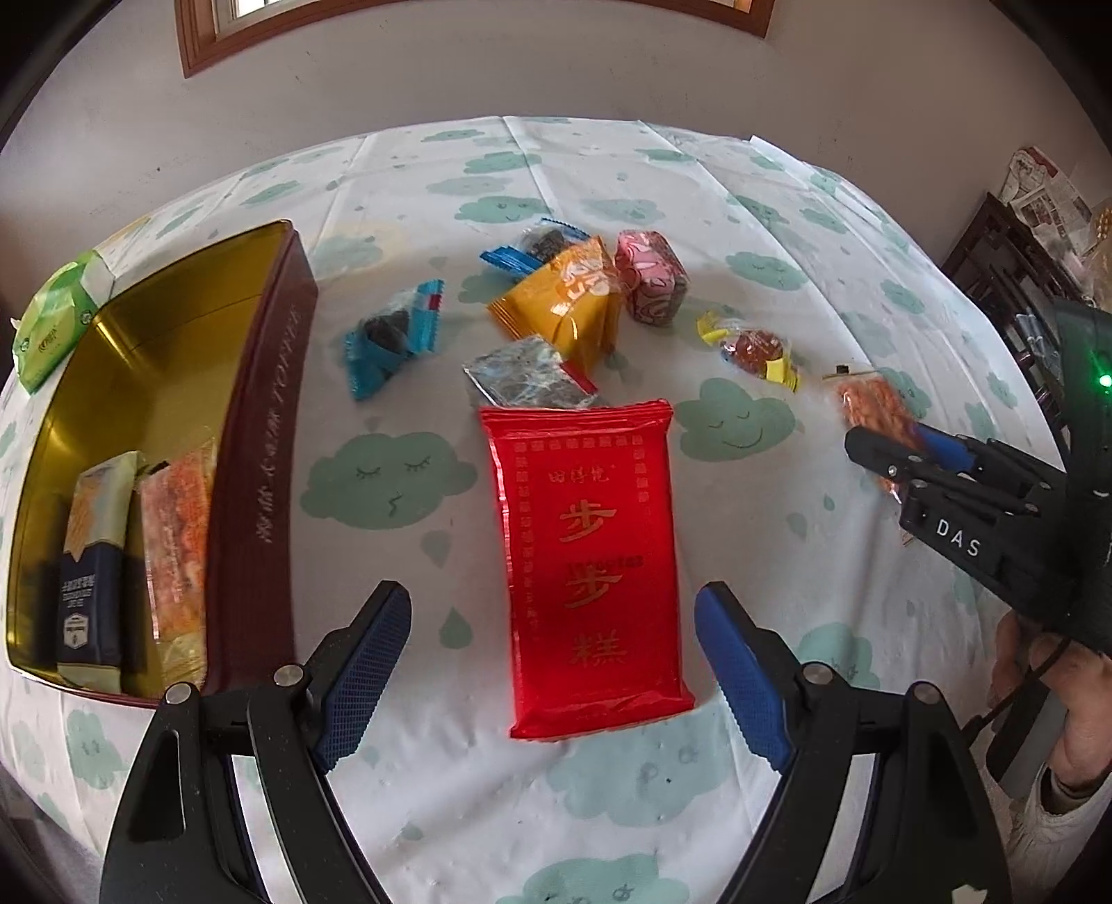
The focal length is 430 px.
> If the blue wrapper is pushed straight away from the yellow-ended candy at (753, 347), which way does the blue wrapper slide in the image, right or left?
left
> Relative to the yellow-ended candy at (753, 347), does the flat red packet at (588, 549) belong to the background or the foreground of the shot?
the foreground
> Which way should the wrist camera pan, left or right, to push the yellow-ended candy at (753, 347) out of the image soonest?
left
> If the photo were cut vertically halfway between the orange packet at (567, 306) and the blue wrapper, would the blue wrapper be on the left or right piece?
left
